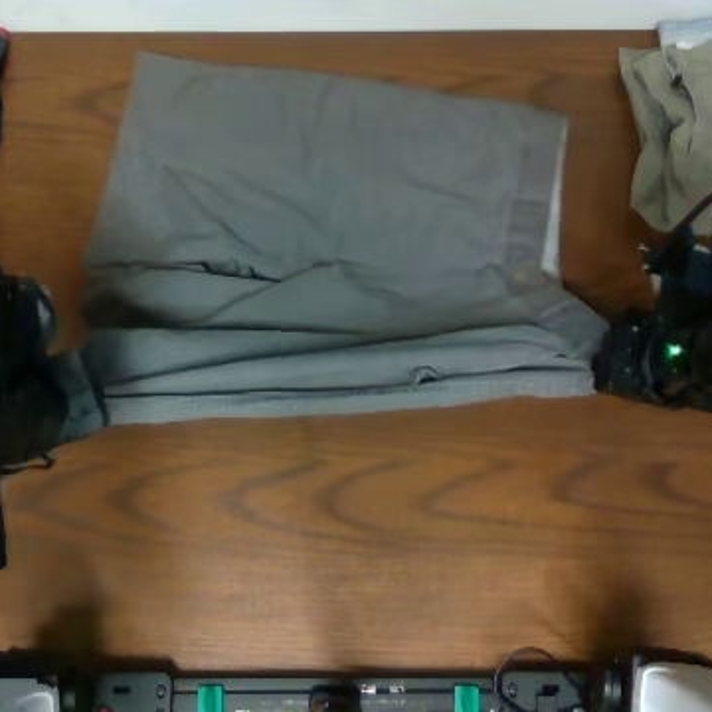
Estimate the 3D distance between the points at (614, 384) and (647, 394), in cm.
2.9
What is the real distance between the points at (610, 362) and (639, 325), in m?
0.037
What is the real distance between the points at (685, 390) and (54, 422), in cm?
45.8
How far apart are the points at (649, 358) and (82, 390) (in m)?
0.425
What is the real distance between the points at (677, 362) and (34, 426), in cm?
45.6
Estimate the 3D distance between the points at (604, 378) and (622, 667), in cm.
23.0
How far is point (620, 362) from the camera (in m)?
0.680
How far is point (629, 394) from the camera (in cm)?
68.7
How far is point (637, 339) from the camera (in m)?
0.684
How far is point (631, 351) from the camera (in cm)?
68.2
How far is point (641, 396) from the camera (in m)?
0.685
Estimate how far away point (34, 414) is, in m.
0.628
